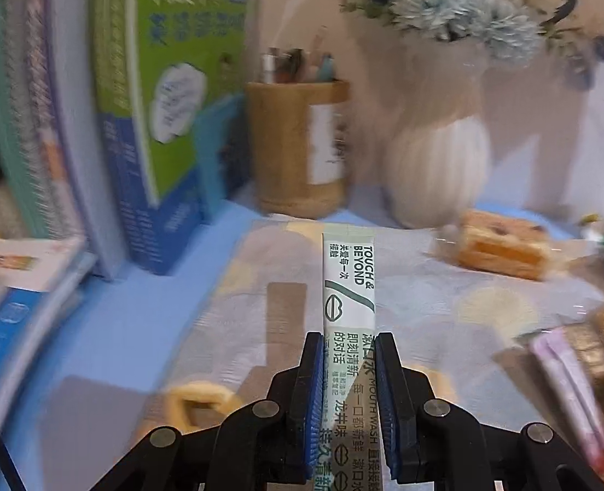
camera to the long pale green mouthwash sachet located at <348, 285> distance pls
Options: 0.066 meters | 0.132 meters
0.132 meters

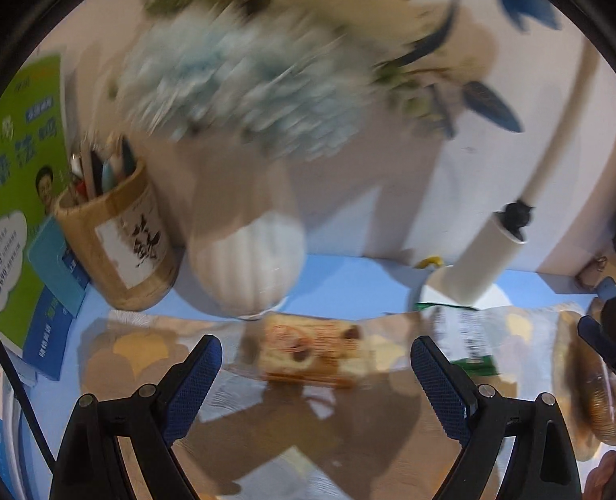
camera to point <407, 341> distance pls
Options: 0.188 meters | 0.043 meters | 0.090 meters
0.188 meters

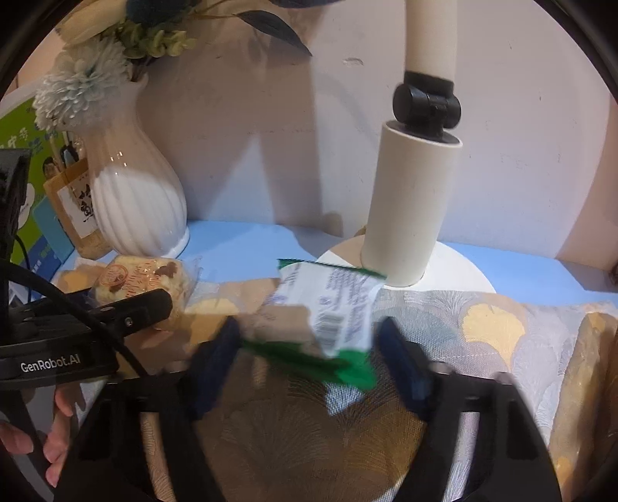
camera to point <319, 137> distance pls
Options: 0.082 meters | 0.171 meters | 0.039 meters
0.171 meters

